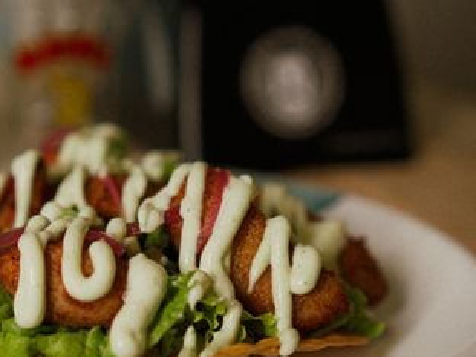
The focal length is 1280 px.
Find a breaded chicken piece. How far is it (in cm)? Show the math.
Position in the image: (242, 262)
Endpoints: (176, 195), (331, 320)
Size in pixels = sqrt((331 - 176)^2 + (320 - 195)^2) = 199 px
Physical size ≈ 6.2 cm
Depth = focal length * physical size / size in pixels = 1280 * 6.2 / 199 = 39.9 cm
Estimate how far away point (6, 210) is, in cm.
44.9
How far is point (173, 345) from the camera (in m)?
0.392
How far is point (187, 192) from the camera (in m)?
0.405
